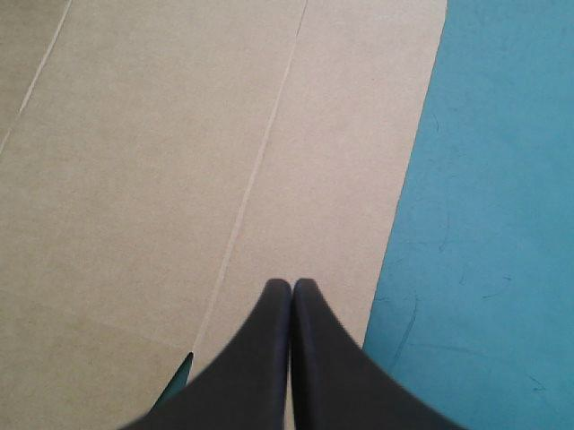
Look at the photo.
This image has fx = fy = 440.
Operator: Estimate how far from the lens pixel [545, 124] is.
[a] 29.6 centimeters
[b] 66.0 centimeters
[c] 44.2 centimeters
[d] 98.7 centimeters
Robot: [a]
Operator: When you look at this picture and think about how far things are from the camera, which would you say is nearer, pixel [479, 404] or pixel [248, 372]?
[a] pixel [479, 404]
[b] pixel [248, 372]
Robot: [b]
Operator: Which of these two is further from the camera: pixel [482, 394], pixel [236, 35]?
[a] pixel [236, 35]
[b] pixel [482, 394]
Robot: [a]
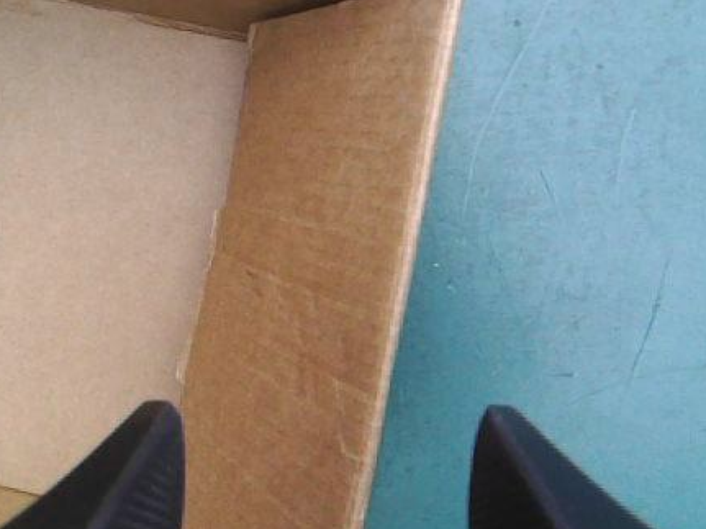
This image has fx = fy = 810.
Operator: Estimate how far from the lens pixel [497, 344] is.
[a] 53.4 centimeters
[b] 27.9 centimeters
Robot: [b]
